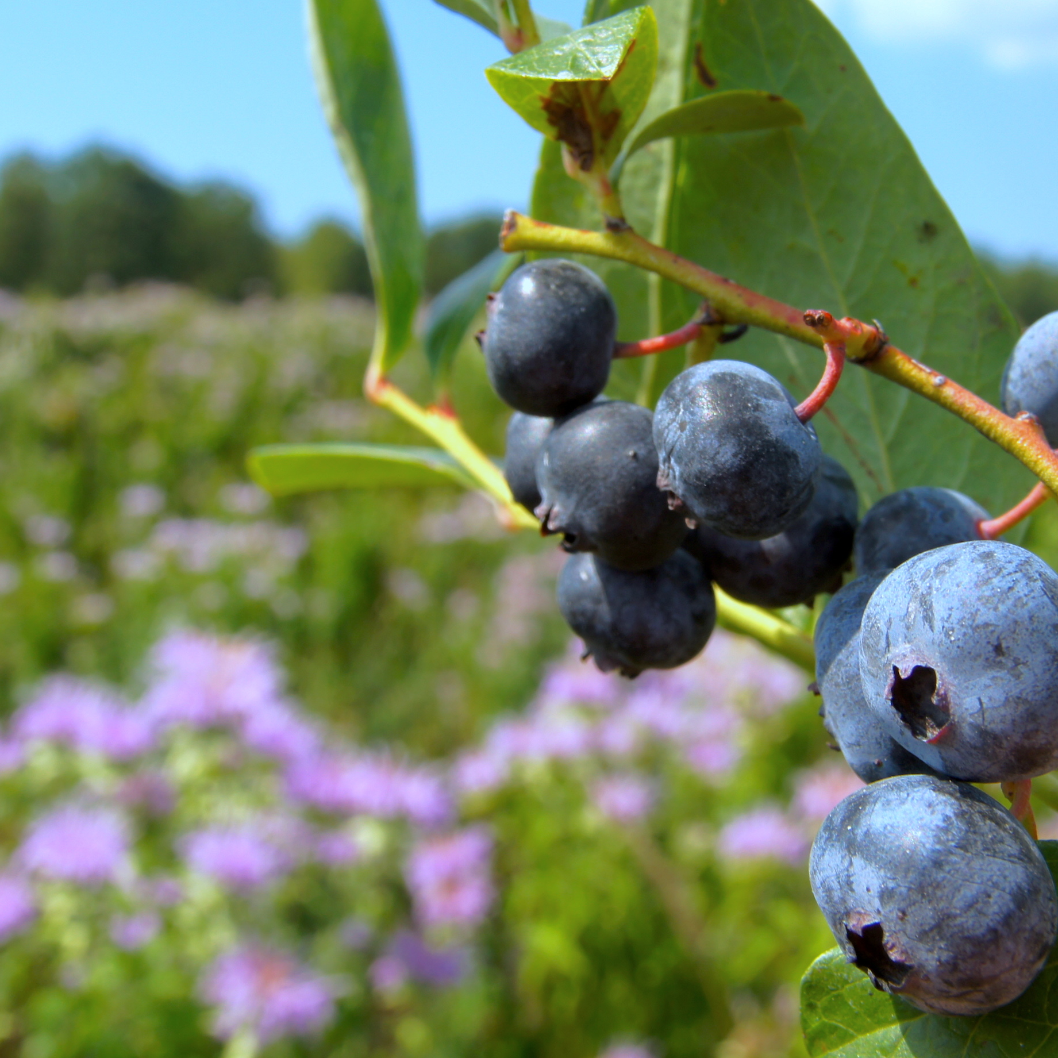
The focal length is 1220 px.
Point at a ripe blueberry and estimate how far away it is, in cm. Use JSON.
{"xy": [936, 894], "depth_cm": 6.3}
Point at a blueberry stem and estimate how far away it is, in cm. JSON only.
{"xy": [1039, 490], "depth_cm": 8.1}
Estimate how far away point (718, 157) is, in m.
0.093
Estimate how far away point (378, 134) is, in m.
0.110
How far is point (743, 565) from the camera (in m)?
0.084
